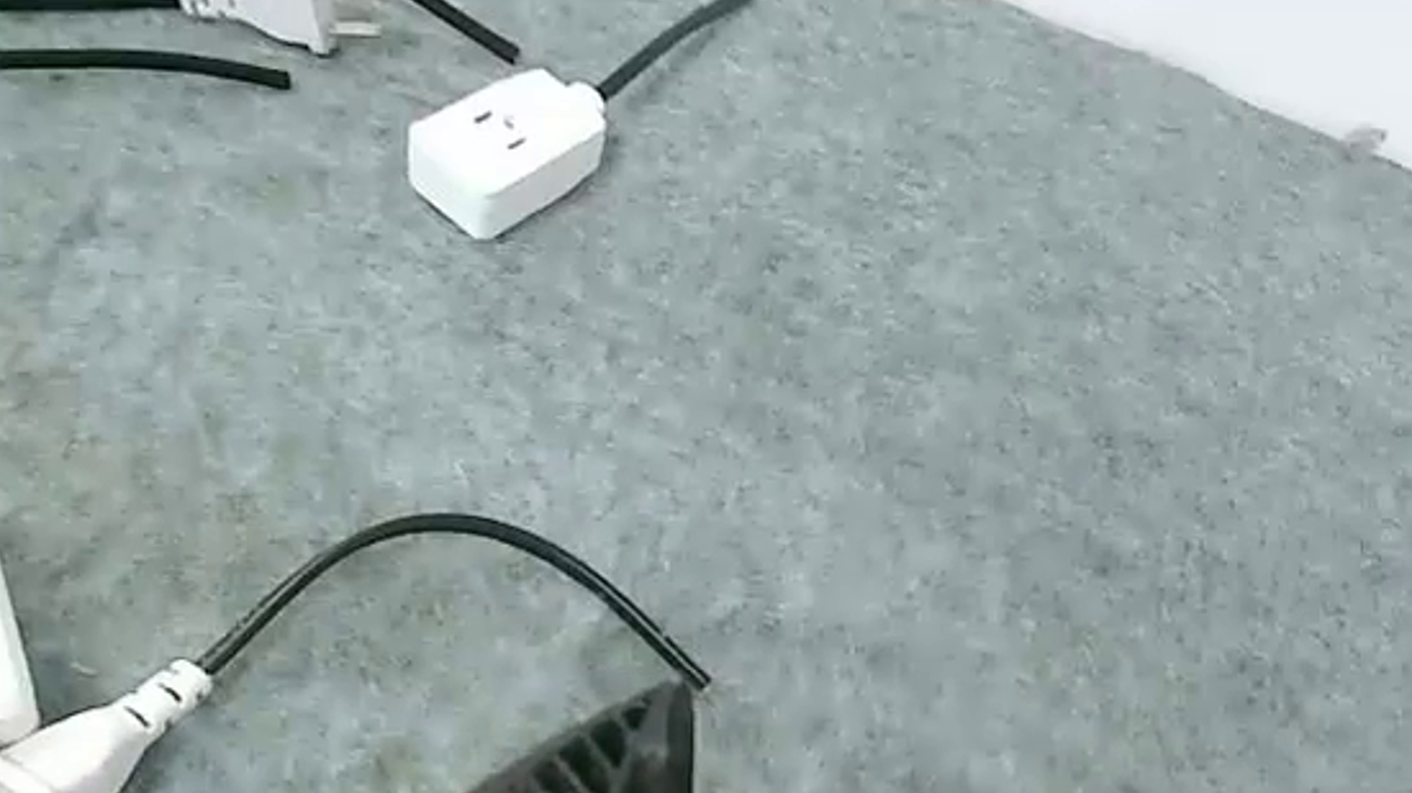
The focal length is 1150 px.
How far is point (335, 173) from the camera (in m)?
0.309
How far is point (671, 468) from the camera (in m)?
0.287
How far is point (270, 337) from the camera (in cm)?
27.7
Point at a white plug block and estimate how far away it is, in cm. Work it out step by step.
Position in the image: (501, 152)
Opposite edges: (421, 196), (602, 106)
Size in the image = sqrt((602 - 421)**2 + (196 - 106)**2) = 202 px
Real size ~ 5.6 cm
Depth = focal length * real size / size in the image = 1150 * 5.6 / 202 = 31.9 cm
